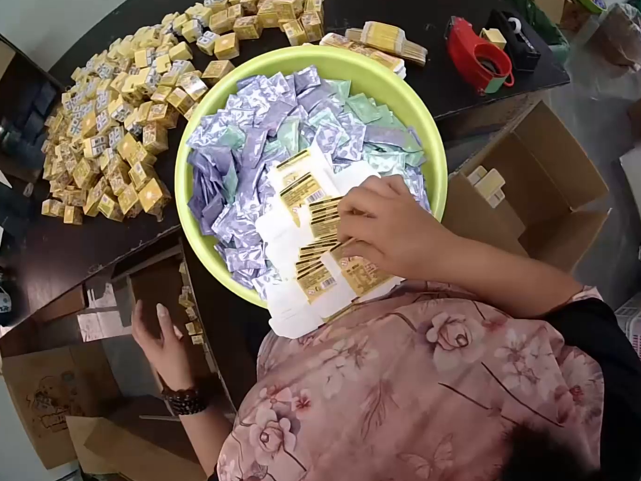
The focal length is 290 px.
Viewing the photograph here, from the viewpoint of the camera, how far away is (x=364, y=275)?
33.9 cm

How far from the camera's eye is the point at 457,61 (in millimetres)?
416

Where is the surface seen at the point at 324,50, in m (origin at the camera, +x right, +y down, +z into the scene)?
(0.004, -0.253, 0.321)

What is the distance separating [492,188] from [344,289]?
2.869 ft

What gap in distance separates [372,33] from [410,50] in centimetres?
7.9

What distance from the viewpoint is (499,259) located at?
9.33 inches

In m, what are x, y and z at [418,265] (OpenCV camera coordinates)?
(0.087, 0.023, 0.242)

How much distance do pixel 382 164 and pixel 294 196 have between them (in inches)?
4.57

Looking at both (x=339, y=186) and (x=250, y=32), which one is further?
(x=250, y=32)

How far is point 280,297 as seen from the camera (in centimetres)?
35.3

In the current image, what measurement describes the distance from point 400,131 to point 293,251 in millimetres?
209

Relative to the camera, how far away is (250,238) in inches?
14.03

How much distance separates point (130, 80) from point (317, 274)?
0.557 m

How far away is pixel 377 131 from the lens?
1.158 feet

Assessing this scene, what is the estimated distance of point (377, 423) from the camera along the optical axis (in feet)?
0.554

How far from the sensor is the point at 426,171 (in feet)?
1.143

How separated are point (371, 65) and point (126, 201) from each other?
0.488 m

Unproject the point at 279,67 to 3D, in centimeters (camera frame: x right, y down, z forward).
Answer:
(-5.6, -23.2, 33.2)

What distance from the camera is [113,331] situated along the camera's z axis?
1.155 m

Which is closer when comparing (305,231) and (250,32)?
(305,231)
